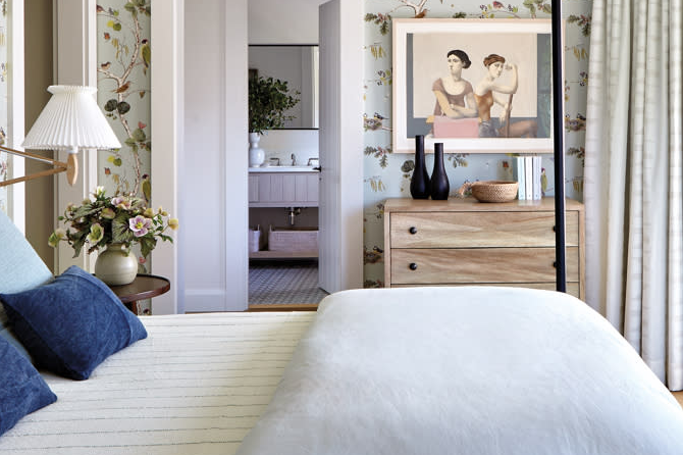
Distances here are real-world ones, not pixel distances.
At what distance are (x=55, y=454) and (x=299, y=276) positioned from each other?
5372 mm

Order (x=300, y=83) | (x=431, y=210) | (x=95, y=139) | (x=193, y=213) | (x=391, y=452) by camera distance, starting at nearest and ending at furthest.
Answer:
(x=391, y=452) → (x=95, y=139) → (x=431, y=210) → (x=193, y=213) → (x=300, y=83)

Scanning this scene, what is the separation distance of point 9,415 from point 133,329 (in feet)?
2.10

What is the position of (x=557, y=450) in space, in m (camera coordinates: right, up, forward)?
(0.31, -0.32, 1.27)

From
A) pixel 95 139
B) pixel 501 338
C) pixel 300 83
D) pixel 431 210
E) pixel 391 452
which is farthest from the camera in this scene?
pixel 300 83

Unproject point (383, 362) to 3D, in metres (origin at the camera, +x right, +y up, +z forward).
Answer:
(0.08, -0.24, 1.61)

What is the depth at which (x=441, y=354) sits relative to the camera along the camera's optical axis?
1.64m

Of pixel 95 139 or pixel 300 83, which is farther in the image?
pixel 300 83

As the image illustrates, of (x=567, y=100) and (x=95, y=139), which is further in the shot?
(x=567, y=100)

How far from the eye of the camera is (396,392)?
4.73 feet

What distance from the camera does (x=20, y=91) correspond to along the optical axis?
3.66 m

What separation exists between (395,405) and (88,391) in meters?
0.79

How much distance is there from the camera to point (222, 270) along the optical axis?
5425mm

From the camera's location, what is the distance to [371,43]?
169 inches

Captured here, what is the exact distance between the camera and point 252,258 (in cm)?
734

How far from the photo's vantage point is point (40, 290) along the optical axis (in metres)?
2.07

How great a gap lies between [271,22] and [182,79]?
3066mm

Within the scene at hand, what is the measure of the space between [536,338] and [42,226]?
134 inches

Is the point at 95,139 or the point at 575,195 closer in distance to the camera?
the point at 95,139

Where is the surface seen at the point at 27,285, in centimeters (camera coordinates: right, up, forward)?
(-72, -12, 220)

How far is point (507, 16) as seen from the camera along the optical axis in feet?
13.7

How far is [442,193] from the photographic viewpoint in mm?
4131

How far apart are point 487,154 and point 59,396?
111 inches
